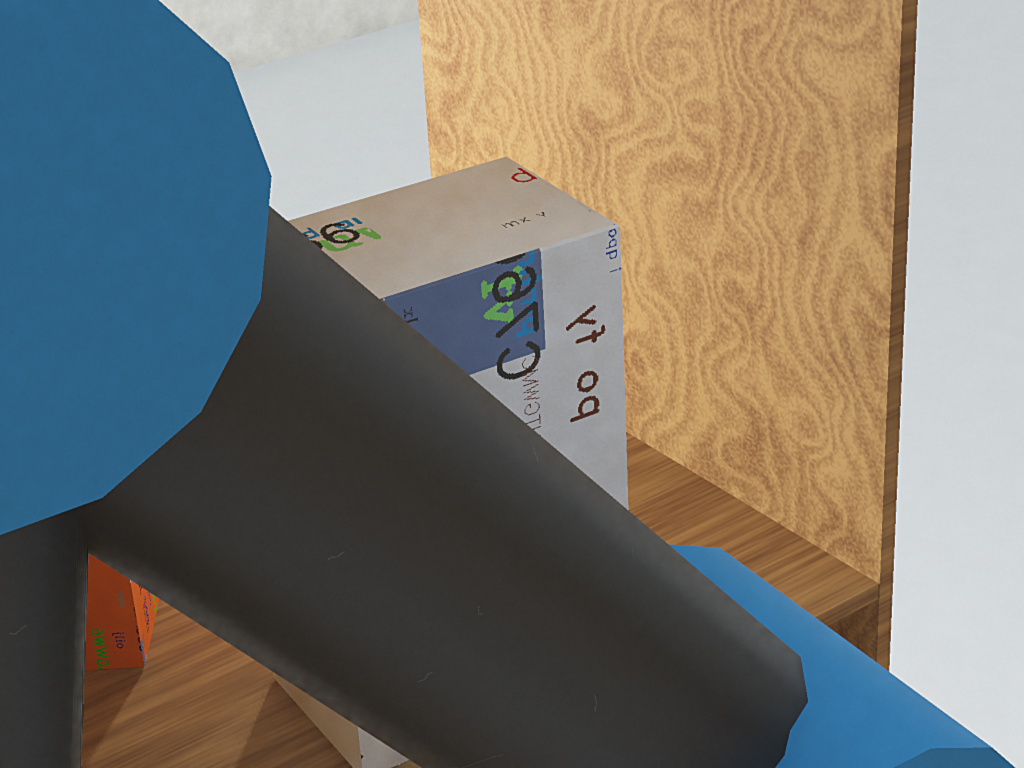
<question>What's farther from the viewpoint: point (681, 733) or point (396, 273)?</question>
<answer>point (396, 273)</answer>
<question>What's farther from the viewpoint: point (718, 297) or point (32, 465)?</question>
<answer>point (718, 297)</answer>
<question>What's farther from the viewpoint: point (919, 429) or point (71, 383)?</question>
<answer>point (919, 429)</answer>
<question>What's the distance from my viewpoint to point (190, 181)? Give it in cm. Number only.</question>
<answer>30.3</answer>
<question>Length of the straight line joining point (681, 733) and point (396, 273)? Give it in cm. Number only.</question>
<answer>20.3</answer>
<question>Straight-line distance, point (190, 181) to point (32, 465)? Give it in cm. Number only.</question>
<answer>4.6</answer>
